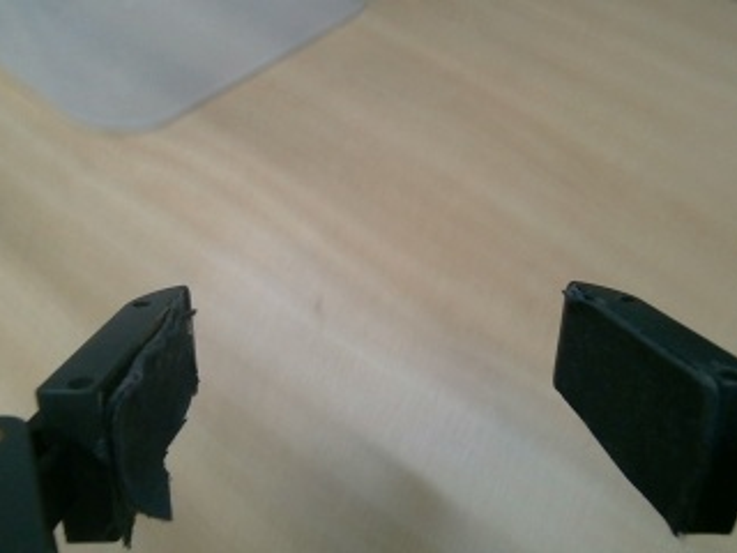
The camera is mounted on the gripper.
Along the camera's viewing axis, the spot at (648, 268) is 23.2 cm out.
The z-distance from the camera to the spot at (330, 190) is 23.4 cm.
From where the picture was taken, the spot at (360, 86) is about 27.3 cm away.
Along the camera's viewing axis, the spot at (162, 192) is 22.2 cm out.
